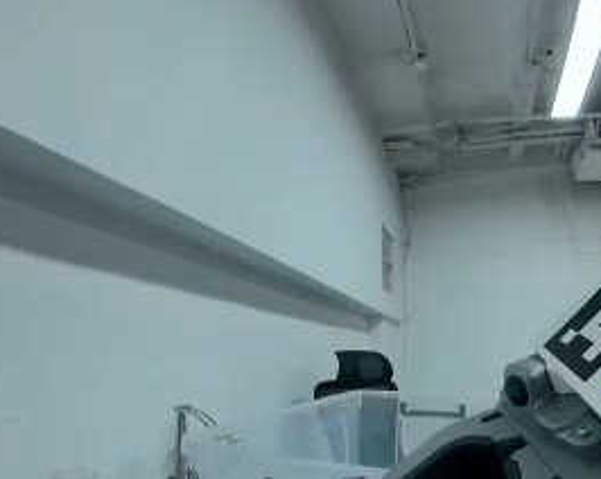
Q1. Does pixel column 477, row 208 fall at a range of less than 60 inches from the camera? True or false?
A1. false

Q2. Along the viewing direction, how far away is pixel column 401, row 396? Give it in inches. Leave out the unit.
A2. 30.9

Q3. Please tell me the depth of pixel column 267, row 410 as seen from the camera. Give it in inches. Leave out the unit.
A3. 52.0

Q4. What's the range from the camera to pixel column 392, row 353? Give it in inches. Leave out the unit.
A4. 110.4

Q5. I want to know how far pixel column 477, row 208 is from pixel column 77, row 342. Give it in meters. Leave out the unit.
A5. 3.396

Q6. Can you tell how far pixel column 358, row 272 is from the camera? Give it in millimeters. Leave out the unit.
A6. 2096

